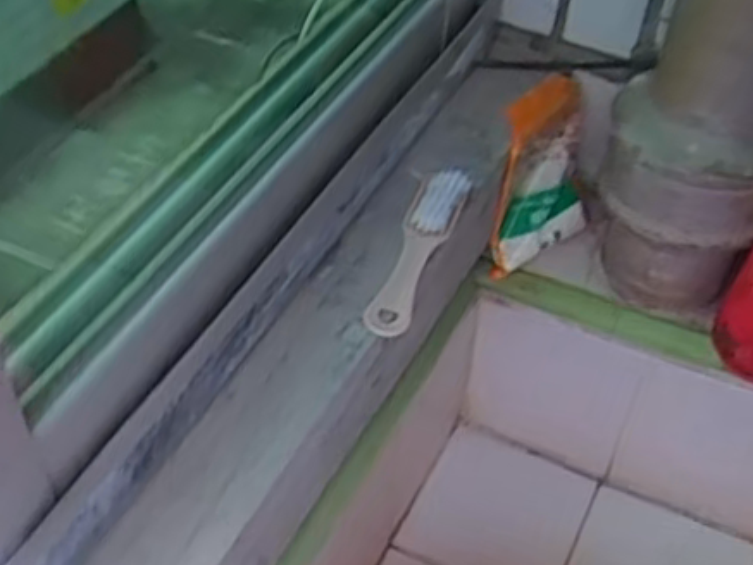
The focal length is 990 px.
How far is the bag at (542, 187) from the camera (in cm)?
84.0
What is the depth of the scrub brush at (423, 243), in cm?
70.4
